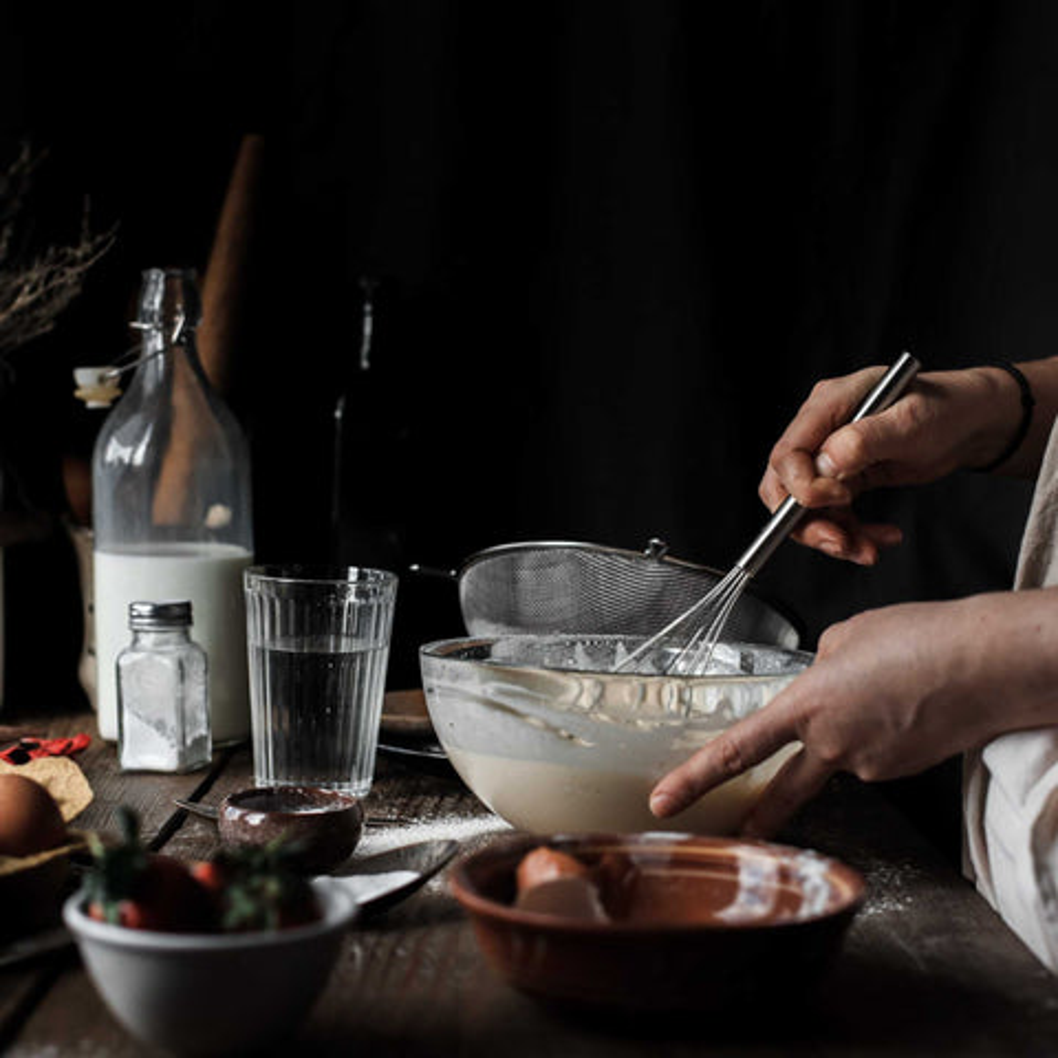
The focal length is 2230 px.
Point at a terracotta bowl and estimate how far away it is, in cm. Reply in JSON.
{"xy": [664, 922], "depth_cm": 94.5}
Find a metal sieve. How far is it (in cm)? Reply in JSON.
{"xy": [598, 594], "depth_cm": 135.4}
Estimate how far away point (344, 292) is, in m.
1.714
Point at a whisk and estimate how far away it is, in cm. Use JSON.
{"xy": [752, 558], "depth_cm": 123.7}
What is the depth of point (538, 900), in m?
0.939
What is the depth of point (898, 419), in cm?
123.7
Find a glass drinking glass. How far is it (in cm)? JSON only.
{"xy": [318, 673], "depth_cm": 126.9}
